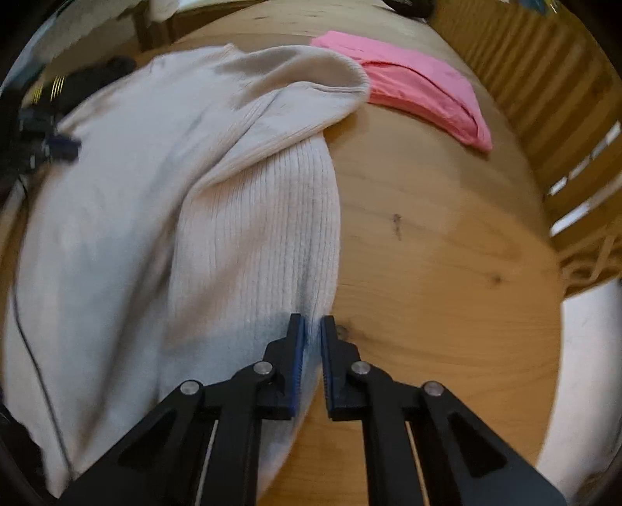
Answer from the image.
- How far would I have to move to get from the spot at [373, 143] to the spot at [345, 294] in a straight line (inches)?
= 4.9
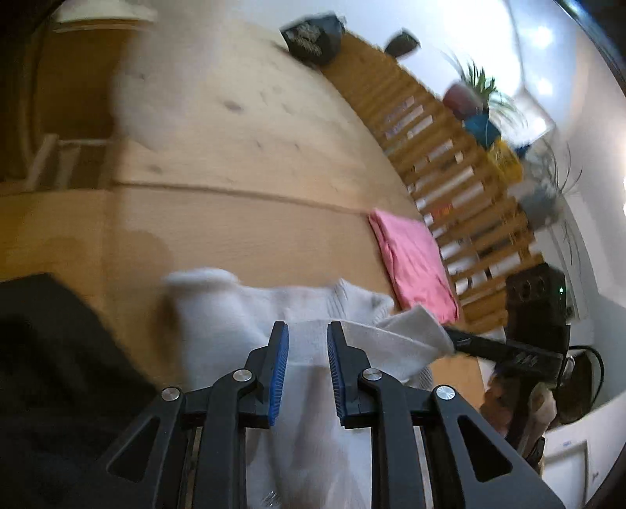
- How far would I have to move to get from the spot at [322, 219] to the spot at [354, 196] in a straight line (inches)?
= 4.9
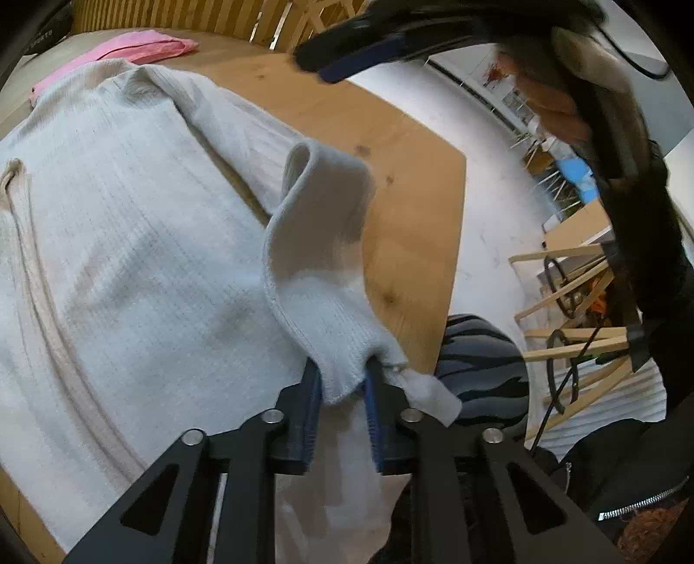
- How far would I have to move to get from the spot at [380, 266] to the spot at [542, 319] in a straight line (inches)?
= 54.2
